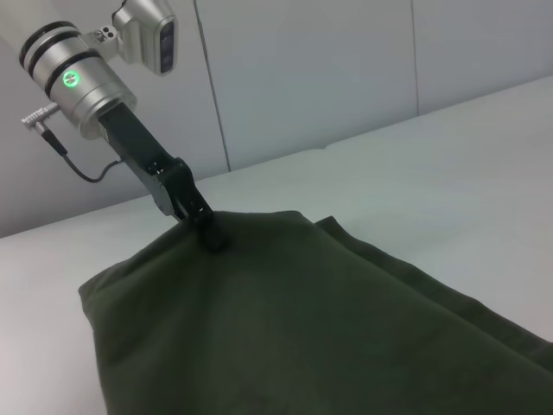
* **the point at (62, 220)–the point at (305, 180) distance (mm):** 338
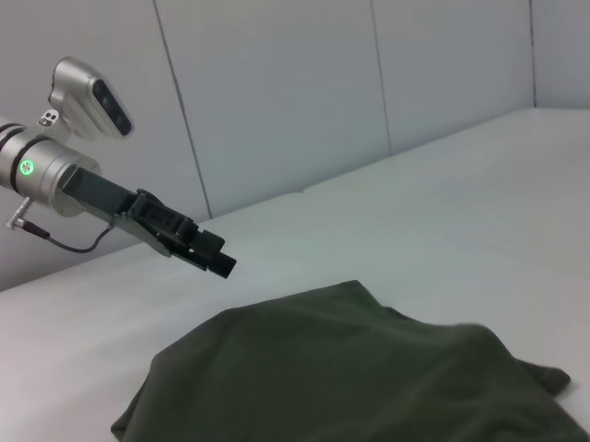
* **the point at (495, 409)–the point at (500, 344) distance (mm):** 74
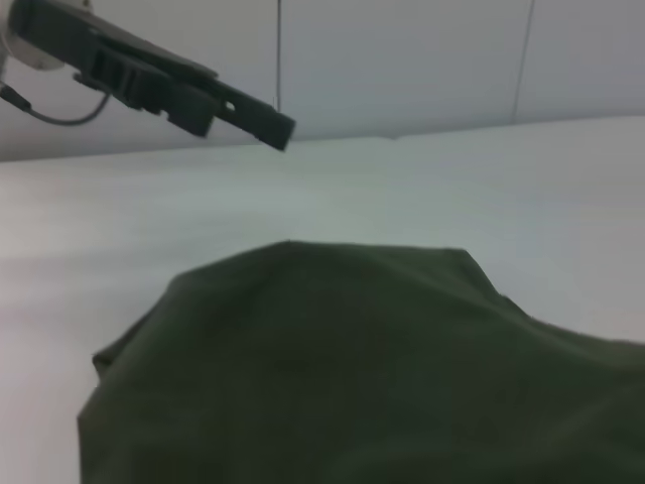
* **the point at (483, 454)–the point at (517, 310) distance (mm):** 141
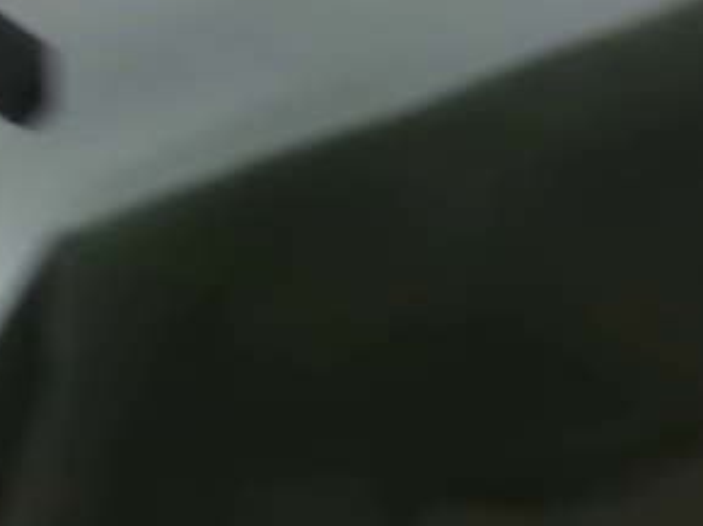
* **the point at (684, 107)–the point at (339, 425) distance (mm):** 116
